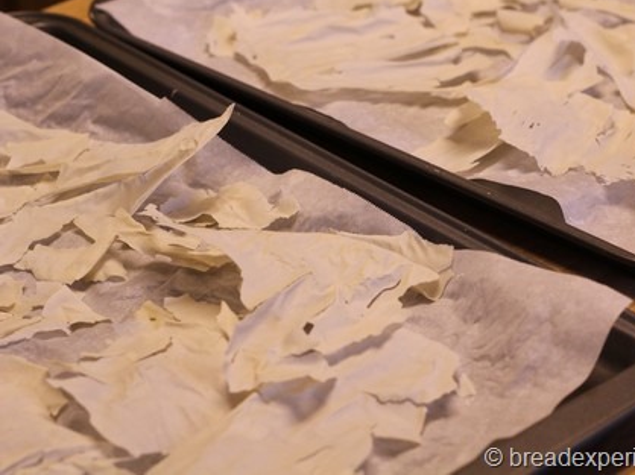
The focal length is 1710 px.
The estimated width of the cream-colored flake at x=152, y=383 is 7.5 cm.
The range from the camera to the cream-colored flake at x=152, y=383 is 86.6 cm.
